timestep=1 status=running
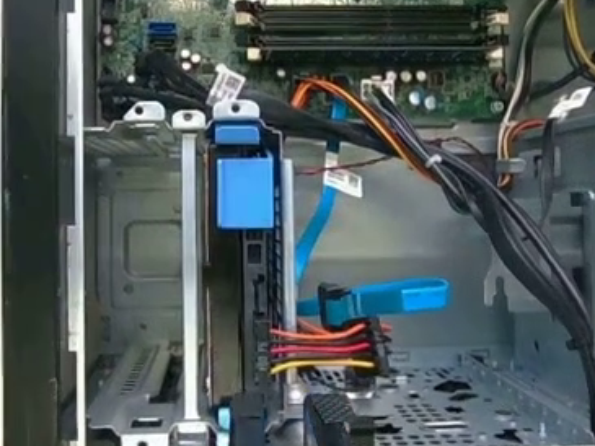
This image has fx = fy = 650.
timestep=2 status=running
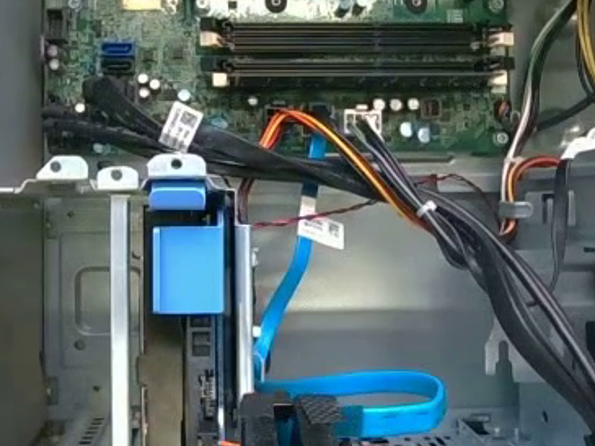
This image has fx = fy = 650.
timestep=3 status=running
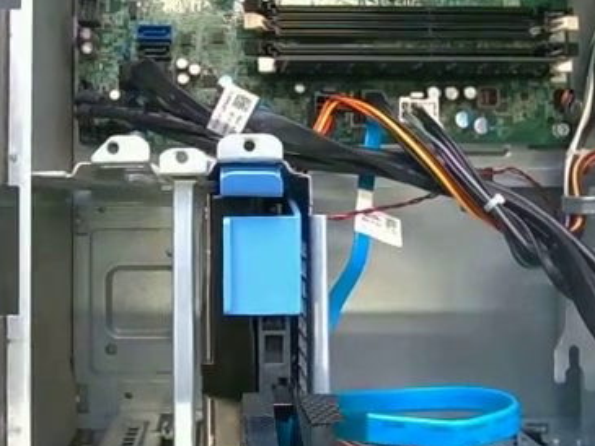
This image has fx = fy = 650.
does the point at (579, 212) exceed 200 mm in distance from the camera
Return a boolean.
True
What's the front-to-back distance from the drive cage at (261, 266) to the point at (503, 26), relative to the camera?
~144 mm
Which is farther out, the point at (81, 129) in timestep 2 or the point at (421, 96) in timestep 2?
The point at (421, 96) in timestep 2
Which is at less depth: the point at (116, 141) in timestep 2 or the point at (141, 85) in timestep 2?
The point at (116, 141) in timestep 2
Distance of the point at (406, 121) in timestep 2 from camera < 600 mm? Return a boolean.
True
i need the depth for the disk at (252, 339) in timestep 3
~178 mm
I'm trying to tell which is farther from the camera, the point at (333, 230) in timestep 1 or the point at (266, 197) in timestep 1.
The point at (333, 230) in timestep 1
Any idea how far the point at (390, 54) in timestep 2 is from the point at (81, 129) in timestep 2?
~162 mm
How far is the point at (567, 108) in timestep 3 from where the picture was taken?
~318 mm
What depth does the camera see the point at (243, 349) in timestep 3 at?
~178 mm
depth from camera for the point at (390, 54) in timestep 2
~335 mm
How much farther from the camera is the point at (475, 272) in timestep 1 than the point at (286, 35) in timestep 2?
90 mm
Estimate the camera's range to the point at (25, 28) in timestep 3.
~154 mm
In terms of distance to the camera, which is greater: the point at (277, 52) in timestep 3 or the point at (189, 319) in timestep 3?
The point at (277, 52) in timestep 3
